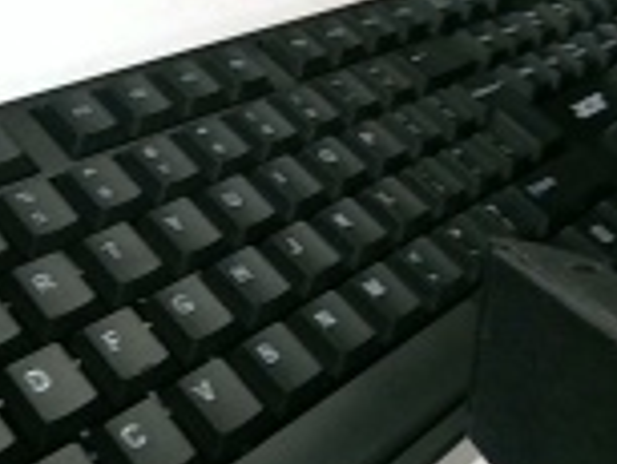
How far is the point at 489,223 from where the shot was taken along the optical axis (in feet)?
0.82

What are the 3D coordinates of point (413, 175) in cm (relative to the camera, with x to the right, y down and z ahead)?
(2.7, -1.6, 25.2)

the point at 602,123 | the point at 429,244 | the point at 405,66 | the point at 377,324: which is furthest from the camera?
the point at 602,123

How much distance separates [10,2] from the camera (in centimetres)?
27.3

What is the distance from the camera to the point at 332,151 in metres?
0.24

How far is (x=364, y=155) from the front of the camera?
0.25 meters

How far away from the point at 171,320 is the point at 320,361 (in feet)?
0.12

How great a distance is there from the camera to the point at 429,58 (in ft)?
0.99

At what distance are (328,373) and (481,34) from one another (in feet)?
0.58

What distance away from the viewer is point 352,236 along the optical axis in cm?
22.3

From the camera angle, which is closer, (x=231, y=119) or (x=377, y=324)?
(x=377, y=324)

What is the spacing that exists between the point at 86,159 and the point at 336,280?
6.7 cm

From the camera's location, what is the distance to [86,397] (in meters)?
0.16

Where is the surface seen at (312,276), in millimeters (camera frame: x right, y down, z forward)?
(0, 10, 208)

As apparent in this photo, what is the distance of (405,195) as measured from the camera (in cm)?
24.3

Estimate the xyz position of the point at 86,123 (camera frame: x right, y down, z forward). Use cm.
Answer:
(-5.5, -2.7, 21.1)

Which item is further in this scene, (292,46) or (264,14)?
(264,14)

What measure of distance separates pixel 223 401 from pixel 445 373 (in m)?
0.06

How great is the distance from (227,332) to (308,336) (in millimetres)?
20

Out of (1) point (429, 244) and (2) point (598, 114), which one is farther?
(2) point (598, 114)

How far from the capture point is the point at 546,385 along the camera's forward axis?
0.303 feet

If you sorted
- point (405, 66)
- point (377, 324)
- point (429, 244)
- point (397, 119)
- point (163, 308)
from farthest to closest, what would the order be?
point (405, 66) → point (397, 119) → point (429, 244) → point (377, 324) → point (163, 308)

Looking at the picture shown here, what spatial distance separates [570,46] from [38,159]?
22.5 cm
